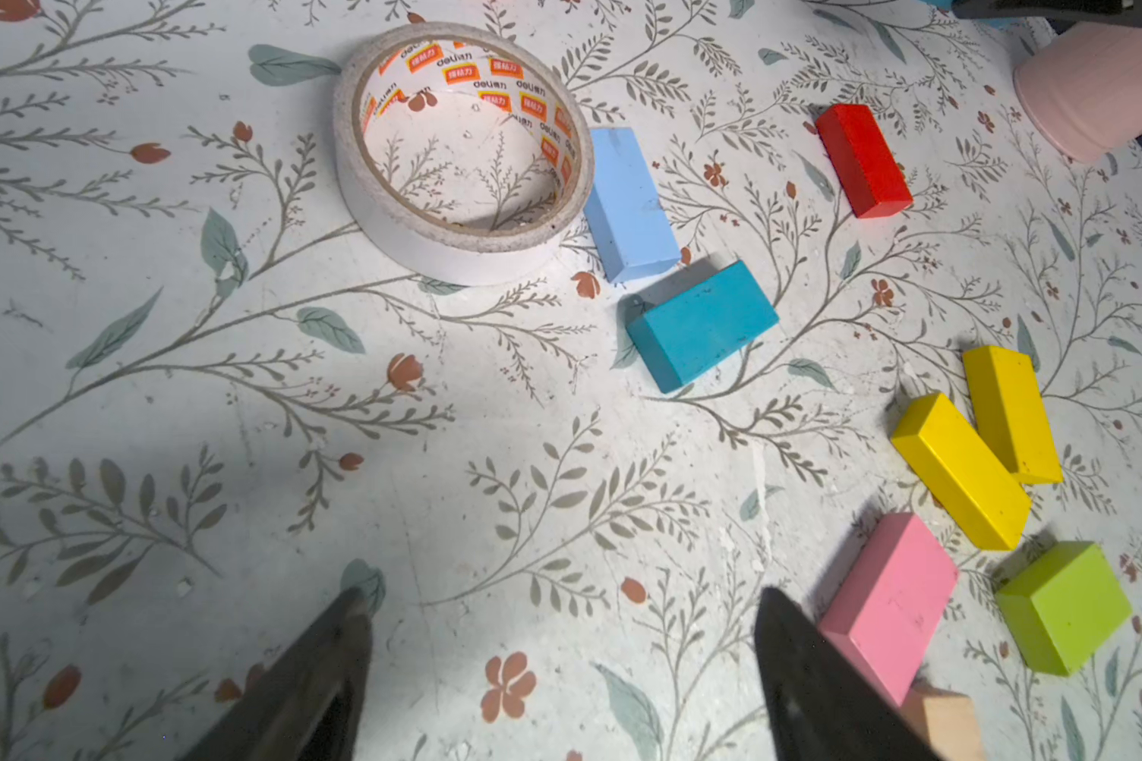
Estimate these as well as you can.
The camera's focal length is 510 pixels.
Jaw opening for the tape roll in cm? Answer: 9.0 centimeters
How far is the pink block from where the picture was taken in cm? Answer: 18.7 centimeters
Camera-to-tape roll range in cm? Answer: 20.6 centimeters
